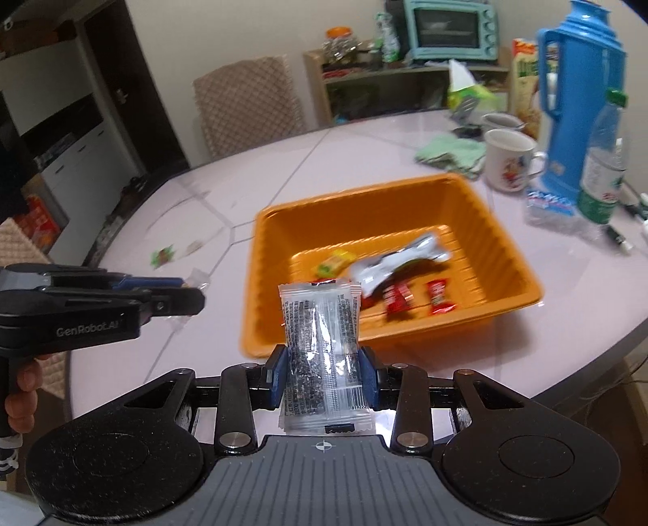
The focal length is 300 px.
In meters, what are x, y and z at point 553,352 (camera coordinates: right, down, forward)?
(0.241, 0.077, 0.244)

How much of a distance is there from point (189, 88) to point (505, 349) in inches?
64.01

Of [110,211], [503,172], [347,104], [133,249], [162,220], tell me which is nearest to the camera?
[503,172]

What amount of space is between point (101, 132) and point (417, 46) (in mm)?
2908

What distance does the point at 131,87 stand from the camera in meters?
2.143

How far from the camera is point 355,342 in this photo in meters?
0.140

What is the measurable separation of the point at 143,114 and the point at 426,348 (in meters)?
3.383

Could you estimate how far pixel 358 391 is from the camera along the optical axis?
12.8 centimetres

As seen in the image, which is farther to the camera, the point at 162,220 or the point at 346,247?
the point at 162,220

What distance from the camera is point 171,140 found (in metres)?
2.643

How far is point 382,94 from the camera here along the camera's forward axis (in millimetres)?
1351

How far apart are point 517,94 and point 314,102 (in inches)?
43.74

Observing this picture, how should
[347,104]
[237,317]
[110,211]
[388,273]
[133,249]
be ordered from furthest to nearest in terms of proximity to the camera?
1. [110,211]
2. [347,104]
3. [133,249]
4. [237,317]
5. [388,273]

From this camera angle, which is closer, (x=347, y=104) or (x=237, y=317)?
(x=237, y=317)

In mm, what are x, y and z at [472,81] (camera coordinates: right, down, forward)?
(358, -476, 545)

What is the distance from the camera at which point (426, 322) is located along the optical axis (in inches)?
9.13

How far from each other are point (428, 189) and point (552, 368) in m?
0.263

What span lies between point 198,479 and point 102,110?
3.549 meters

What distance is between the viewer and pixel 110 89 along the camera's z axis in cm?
208.7

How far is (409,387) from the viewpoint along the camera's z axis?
82mm

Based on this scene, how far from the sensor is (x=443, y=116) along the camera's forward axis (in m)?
0.673

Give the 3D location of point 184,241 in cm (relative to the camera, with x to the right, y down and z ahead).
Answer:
(-24.8, -6.8, 49.7)
